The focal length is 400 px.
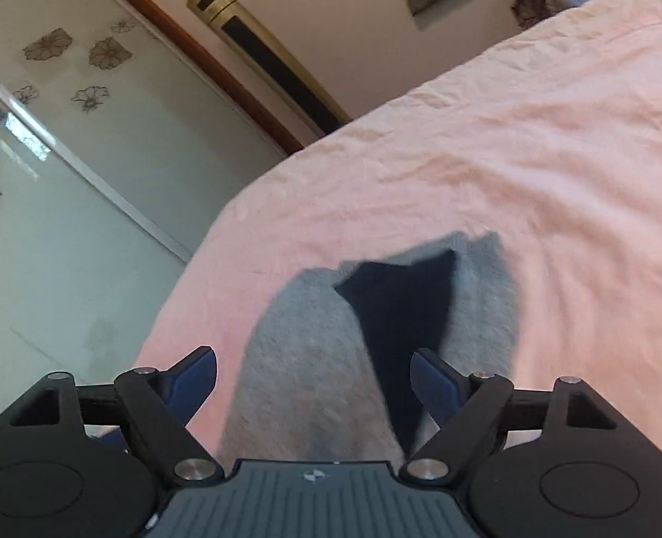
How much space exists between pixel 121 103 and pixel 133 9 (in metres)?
0.544

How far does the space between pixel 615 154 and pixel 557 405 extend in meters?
0.265

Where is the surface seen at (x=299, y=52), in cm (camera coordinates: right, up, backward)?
(-10.9, 80.0, -130.9)

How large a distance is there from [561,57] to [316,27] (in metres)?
1.105

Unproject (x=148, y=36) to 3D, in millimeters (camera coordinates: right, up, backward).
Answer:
(-723, 931, -1264)

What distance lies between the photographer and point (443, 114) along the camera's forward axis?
47.0cm

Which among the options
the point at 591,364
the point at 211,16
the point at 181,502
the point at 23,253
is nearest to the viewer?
the point at 181,502

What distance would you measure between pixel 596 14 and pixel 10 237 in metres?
1.222

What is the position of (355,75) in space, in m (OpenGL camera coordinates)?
(0.095, 0.717, -1.342)

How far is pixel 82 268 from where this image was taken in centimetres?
86.2

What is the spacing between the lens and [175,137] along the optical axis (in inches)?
49.08

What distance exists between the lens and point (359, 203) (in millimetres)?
472

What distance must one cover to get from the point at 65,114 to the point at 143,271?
55.7 centimetres

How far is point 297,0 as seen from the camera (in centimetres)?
116.1

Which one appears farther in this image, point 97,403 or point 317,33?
point 317,33

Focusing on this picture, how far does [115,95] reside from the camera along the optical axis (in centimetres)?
109.2

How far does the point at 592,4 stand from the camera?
0.376m

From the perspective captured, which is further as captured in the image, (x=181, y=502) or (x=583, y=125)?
(x=583, y=125)

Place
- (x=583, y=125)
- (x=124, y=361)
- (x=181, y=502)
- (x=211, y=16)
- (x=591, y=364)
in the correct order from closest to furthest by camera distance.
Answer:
(x=181, y=502)
(x=591, y=364)
(x=583, y=125)
(x=124, y=361)
(x=211, y=16)

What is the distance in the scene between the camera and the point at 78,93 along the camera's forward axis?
980 millimetres

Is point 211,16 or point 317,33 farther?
point 317,33

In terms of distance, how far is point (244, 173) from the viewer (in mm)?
1460

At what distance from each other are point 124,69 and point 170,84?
20.1cm
